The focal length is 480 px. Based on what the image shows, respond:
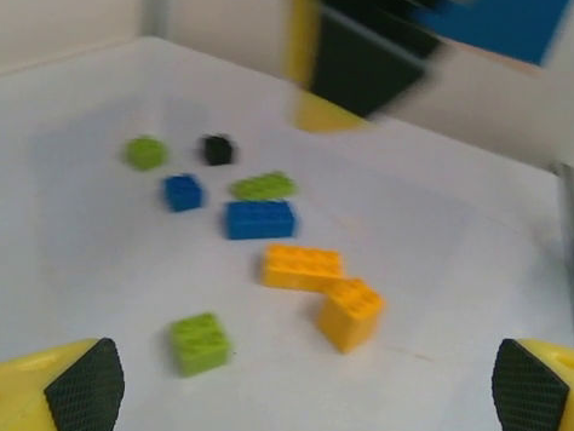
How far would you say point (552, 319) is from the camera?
41.4cm

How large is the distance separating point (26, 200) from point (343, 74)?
34.1 cm

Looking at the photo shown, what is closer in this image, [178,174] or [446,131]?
[178,174]

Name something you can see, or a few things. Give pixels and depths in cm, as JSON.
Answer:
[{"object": "tiny black brick", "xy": [219, 148], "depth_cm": 51.1}, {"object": "small green brick", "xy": [200, 342], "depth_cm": 31.0}]

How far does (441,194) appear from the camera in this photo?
1.824ft

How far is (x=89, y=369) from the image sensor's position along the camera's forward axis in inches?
3.35

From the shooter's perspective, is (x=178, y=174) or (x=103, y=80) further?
(x=103, y=80)

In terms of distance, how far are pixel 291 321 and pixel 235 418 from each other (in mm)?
87

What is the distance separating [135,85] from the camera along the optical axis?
25.55 inches

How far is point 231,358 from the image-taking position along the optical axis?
32.8 cm

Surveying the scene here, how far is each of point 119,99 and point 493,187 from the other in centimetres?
49.0

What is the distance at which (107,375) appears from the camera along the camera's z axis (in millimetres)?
92

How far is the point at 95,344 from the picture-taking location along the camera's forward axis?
0.089 meters

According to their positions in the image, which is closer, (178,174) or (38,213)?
(38,213)

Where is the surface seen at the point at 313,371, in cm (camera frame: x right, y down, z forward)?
(1.8, 10.6, 33.1)

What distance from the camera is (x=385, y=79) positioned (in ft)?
0.649

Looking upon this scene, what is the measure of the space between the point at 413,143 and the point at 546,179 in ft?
0.617

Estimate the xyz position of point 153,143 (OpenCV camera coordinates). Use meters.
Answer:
(-0.139, -0.075, 0.495)
